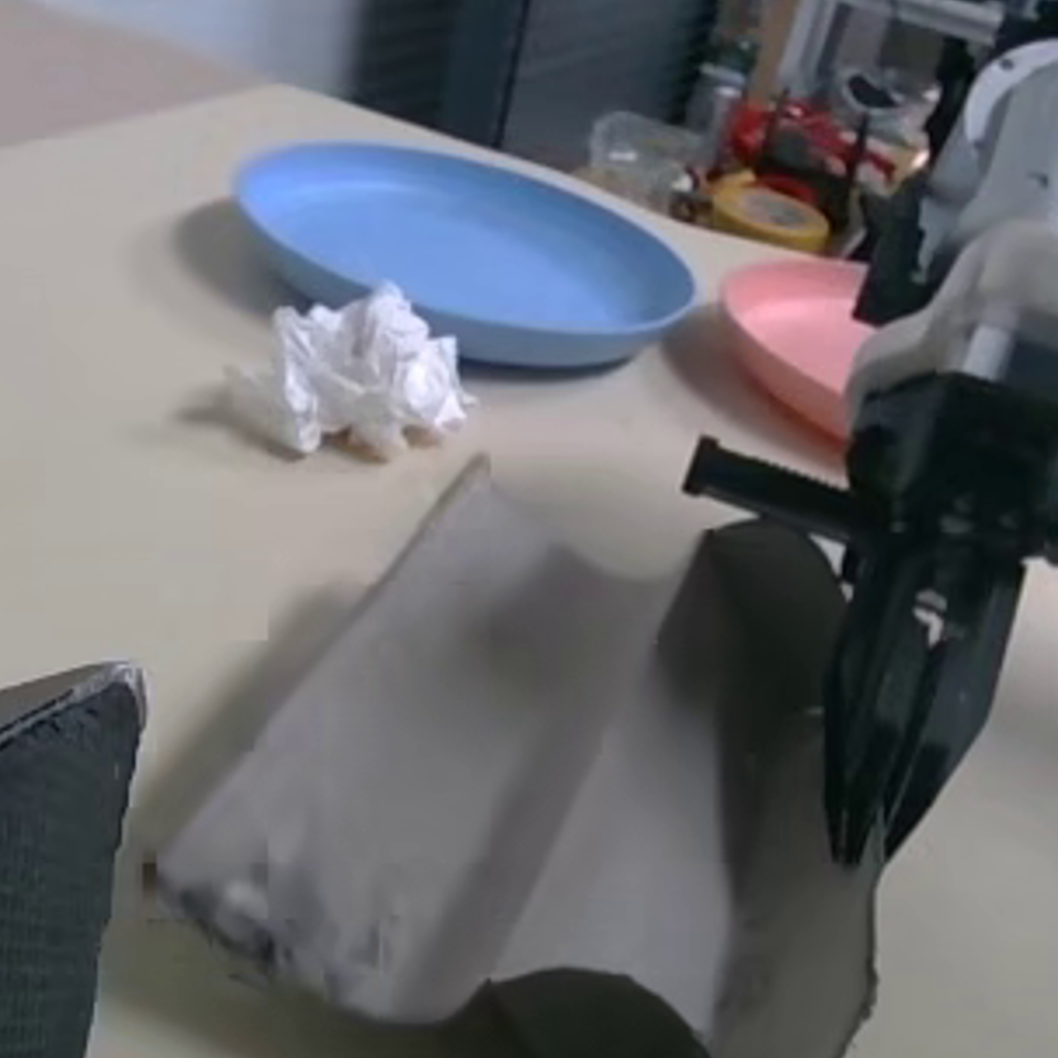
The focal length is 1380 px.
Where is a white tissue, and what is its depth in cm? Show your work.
Pixel: (363, 374)
Opposite edges: (235, 405), (453, 357)
Apparent size = sqrt((453 - 235)^2 + (405 - 357)^2) = 223 px
True size ≈ 7.3 cm
Distance from the camera = focal length * true size / apparent size = 1380 * 7.3 / 223 = 45.2 cm
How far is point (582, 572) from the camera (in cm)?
34.0
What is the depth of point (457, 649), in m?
0.30
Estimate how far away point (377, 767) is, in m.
0.27
